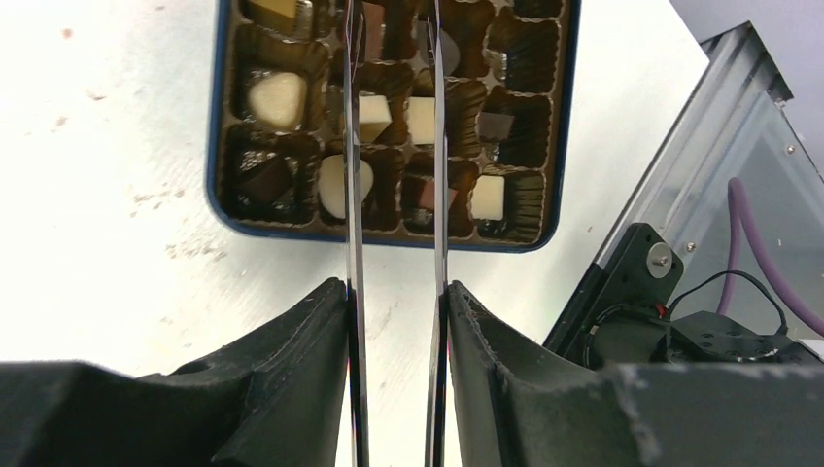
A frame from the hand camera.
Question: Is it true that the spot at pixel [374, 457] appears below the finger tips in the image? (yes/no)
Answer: Yes.

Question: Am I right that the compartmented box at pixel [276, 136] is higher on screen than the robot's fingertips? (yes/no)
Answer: Yes.

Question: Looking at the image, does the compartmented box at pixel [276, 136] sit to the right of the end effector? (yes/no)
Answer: no

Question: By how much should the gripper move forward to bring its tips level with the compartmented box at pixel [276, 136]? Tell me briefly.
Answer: Roughly 8.5 centimetres ahead of the tips.

